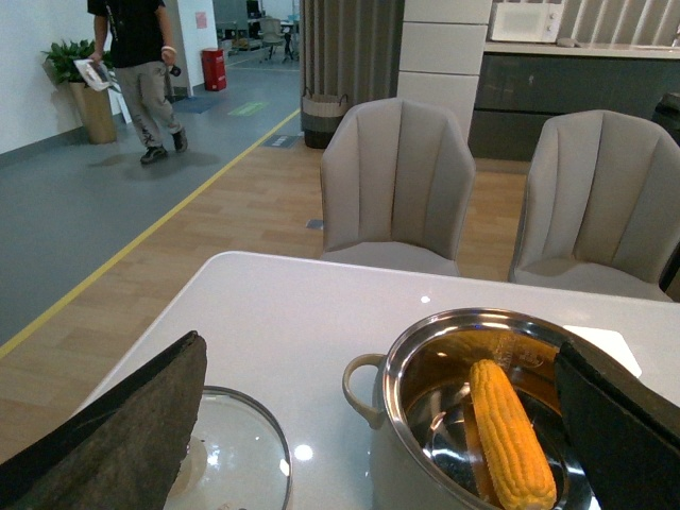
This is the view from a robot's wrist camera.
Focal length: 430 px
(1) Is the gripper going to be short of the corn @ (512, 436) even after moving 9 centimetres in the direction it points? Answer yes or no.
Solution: Yes.
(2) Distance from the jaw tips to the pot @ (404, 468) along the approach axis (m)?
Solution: 0.129 metres.
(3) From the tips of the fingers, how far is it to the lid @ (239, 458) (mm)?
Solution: 430 millimetres.
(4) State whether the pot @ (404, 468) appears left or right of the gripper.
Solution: Right.
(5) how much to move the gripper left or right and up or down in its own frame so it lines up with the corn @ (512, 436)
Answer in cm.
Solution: Right by 14.8 centimetres; down by 25.6 centimetres.
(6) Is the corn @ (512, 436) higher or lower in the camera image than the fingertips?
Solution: Lower.
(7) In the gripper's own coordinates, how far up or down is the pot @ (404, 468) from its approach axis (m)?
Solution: Down by 0.237 metres.
